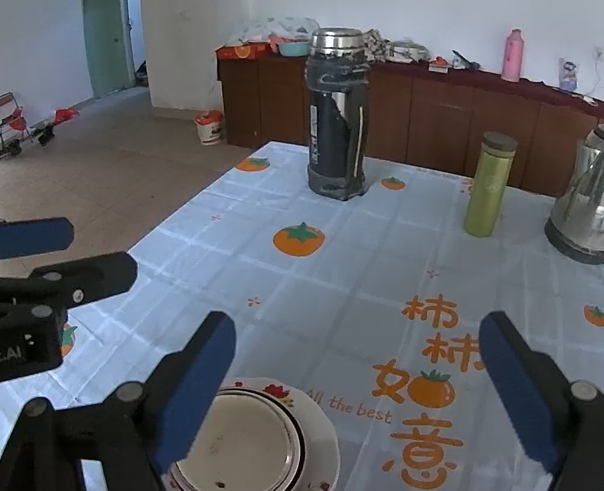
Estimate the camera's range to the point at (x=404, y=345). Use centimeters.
45.2 cm.
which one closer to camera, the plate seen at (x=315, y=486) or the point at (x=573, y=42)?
The plate seen at (x=315, y=486) is closer to the camera.
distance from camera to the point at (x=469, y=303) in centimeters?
Close to 49.6 cm.
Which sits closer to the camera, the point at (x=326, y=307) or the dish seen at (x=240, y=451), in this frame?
That would be the dish seen at (x=240, y=451).
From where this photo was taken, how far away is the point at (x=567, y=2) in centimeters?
Roughly 151.9 cm from the viewpoint.
